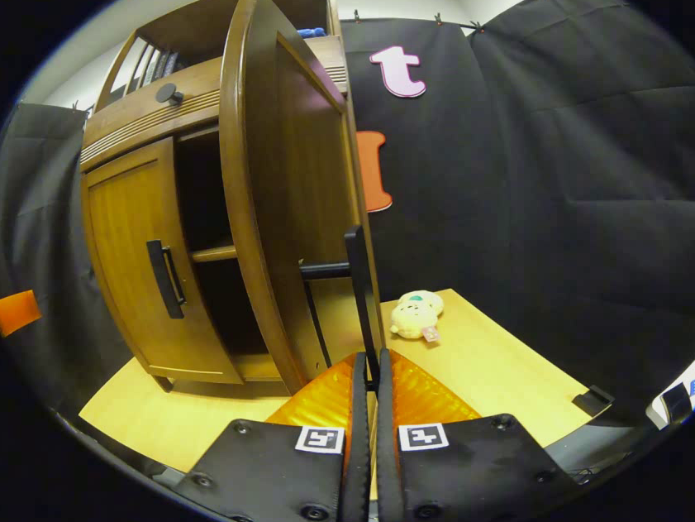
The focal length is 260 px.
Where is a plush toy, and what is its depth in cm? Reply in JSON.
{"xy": [416, 316], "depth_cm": 72.8}
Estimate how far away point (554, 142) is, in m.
0.691
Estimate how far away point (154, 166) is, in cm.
31.0
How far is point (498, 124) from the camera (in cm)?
92.3
